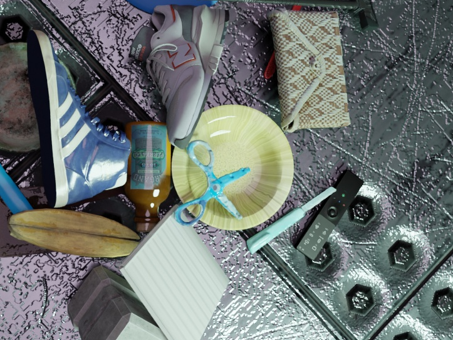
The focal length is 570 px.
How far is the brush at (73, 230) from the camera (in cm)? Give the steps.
Opposite edges: (8, 221), (138, 243)
Real size across the view ≈ 18.5 cm
Size in the image = √((138 − 8)² + (243 − 221)²) = 132 px
Depth = focal length × real size ÷ size in the image = 570 × 18.5 ÷ 132 = 79.9 cm
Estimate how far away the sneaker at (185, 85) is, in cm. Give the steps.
Opposite edges: (224, 9), (178, 147)
Real size across the view ≈ 20.8 cm
Size in the image = √((224 − 178)² + (147 − 9)²) = 145 px
Depth = focal length × real size ÷ size in the image = 570 × 20.8 ÷ 145 = 81.8 cm
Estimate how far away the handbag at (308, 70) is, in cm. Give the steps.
Opposite edges: (303, 11), (315, 128)
Real size across the view ≈ 17.7 cm
Size in the image = √((315 − 303)² + (128 − 11)²) = 118 px
Depth = focal length × real size ÷ size in the image = 570 × 17.7 ÷ 118 = 85.5 cm
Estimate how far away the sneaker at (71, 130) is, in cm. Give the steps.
Opposite edges: (39, 30), (63, 207)
Real size across the view ≈ 24.0 cm
Size in the image = √((63 − 39)² + (207 − 30)²) = 179 px
Depth = focal length × real size ÷ size in the image = 570 × 24.0 ÷ 179 = 76.4 cm
